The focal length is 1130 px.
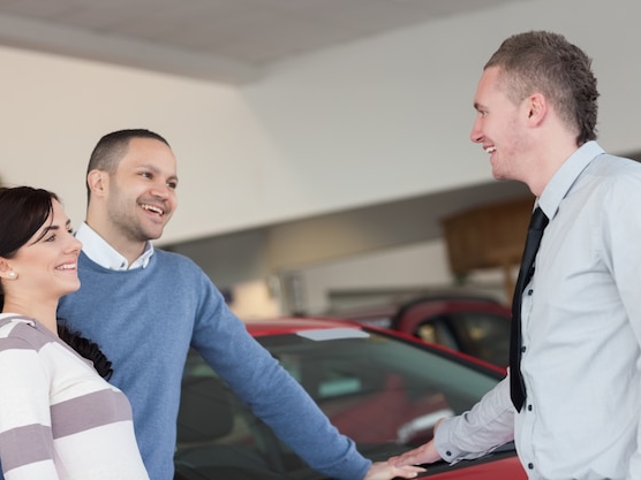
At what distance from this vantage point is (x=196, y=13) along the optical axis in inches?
264

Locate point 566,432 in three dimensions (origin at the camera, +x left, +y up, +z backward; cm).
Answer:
(-41, -32, -190)

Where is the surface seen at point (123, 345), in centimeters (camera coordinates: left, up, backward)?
(45, -24, -260)

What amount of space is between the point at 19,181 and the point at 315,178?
2.79 metres

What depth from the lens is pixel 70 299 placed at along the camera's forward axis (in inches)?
102

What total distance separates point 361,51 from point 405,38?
369 mm

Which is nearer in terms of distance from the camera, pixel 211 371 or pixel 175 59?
pixel 211 371

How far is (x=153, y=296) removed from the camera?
2677mm

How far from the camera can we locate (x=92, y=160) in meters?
2.82

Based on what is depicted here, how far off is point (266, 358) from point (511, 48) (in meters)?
1.24

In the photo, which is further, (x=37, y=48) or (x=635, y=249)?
(x=37, y=48)

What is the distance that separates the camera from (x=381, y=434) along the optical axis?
3820mm

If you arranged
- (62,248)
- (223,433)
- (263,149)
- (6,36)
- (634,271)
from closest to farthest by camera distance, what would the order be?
(634,271) < (62,248) < (223,433) < (6,36) < (263,149)

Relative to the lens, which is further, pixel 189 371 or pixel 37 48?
pixel 37 48

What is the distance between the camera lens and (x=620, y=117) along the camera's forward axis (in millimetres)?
6953

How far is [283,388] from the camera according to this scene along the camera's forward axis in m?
2.99

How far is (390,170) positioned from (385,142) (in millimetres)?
205

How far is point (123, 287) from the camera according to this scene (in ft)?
8.71

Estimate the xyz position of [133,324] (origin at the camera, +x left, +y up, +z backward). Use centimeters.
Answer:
(43, -20, -262)

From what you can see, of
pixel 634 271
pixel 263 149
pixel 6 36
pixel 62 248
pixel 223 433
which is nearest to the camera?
pixel 634 271

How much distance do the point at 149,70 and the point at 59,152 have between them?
6.55ft

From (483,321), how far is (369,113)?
1756 mm

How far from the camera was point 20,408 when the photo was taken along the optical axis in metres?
2.00
